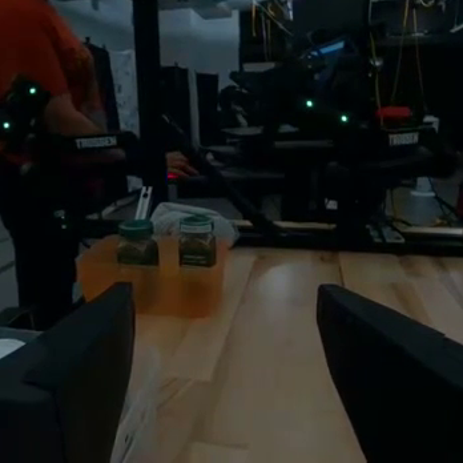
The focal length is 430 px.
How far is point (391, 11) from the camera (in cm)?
530.0
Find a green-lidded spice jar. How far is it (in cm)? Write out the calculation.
Pixel: (137, 244)
Edge pixels: (137, 220), (137, 264)
Size in the image = 264 - 220 = 44 px
Physical size ≈ 5.8 cm
Distance from the camera = focal length * physical size / size in the image = 430 * 5.8 / 44 = 56.7 cm
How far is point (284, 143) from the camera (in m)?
1.18
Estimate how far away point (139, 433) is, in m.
0.35
